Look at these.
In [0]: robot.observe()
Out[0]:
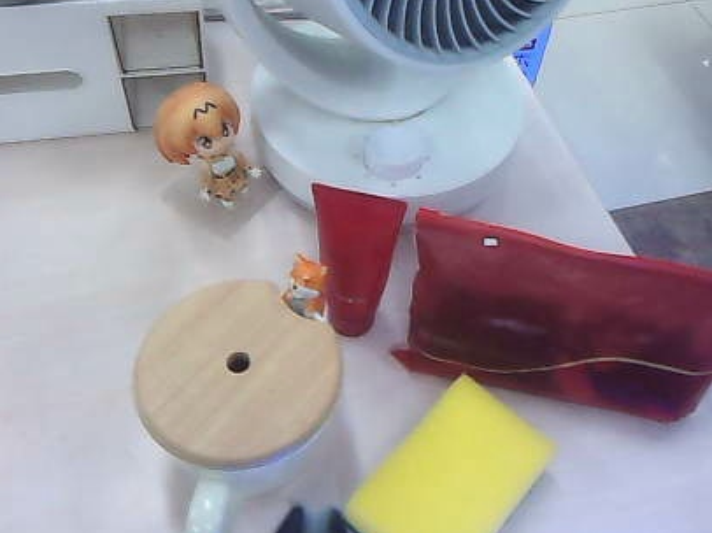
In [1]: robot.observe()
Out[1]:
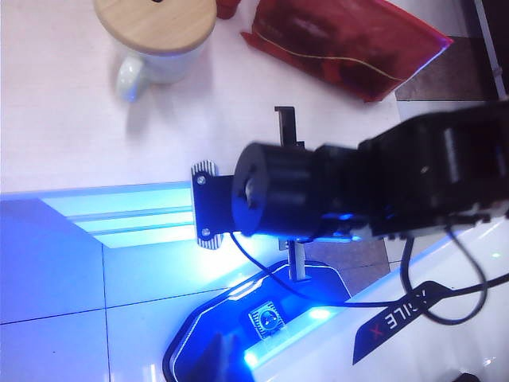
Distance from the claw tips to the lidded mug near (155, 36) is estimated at 284 mm.
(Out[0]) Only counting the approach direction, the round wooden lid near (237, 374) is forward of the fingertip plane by 242 mm.
